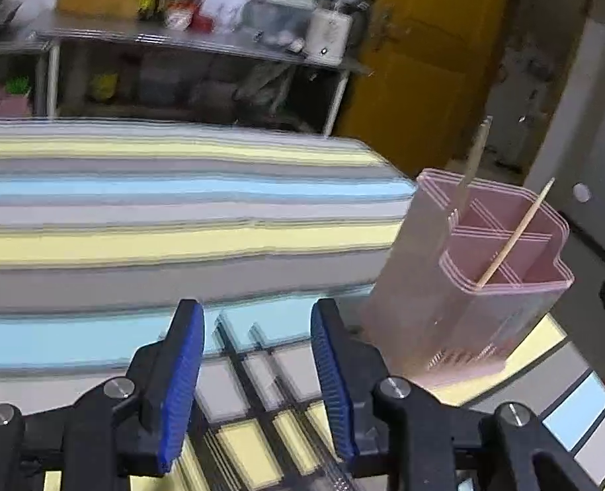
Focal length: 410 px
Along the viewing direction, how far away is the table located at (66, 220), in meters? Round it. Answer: 0.34 m from the camera.
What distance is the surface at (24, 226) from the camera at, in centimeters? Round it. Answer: Estimated at 31 cm.
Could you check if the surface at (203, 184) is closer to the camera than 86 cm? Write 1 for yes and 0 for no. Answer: 1
